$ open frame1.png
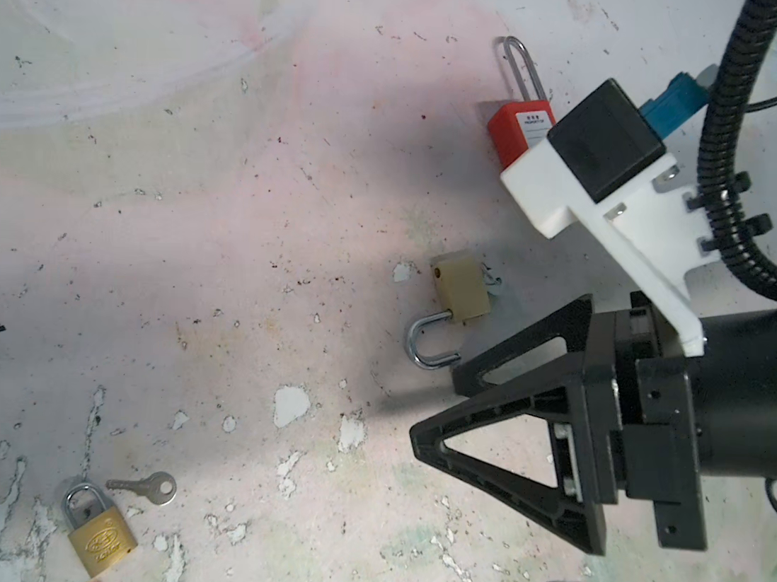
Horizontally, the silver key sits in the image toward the left.
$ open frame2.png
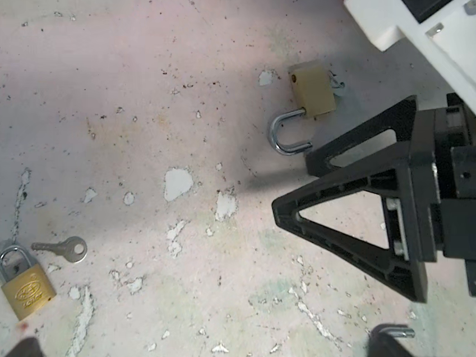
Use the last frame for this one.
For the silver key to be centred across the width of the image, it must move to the right.
